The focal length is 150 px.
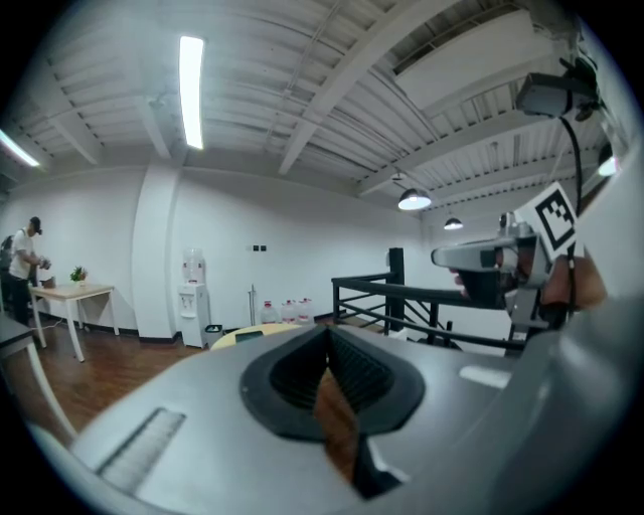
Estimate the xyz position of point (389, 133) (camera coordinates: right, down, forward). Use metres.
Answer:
(0.965, -1.699, 1.651)

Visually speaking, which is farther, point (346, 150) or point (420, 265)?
point (420, 265)

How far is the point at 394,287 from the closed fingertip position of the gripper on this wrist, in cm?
88.5

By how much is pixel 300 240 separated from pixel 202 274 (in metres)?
1.526

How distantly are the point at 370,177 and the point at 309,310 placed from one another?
2.763 m

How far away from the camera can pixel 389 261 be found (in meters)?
1.917

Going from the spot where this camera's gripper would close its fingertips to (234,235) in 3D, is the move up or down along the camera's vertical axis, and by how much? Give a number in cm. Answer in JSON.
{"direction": "up", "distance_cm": 32.8}

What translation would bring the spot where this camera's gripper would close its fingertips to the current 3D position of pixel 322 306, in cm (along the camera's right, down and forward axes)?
(2.8, 86.5, 251.0)

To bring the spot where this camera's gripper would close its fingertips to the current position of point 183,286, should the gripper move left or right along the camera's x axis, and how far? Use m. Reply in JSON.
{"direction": "left", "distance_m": 1.608}

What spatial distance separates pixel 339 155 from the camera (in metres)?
2.231

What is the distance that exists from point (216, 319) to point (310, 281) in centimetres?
155.3

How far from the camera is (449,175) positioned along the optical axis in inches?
96.22

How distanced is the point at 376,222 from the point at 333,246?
4.733 feet

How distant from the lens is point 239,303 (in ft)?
6.433

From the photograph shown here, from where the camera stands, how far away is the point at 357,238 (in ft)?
10.270

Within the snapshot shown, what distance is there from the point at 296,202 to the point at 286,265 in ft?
3.494

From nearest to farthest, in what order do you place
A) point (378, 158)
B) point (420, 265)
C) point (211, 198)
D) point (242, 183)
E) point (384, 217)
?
1. point (211, 198)
2. point (242, 183)
3. point (378, 158)
4. point (384, 217)
5. point (420, 265)

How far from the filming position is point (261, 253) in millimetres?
2156

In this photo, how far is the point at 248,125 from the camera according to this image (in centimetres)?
145.4

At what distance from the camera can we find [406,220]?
423.2cm

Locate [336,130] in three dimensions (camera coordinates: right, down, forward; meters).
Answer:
(0.217, -1.681, 1.682)

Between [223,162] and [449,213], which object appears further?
[449,213]

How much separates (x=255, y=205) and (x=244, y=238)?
0.535m

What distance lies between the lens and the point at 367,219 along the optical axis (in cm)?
331.4

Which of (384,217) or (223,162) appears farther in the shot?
(384,217)

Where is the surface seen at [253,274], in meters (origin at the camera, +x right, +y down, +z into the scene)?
(-0.981, 0.277, 2.084)

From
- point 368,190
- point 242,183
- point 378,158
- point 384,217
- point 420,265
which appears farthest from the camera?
point 420,265
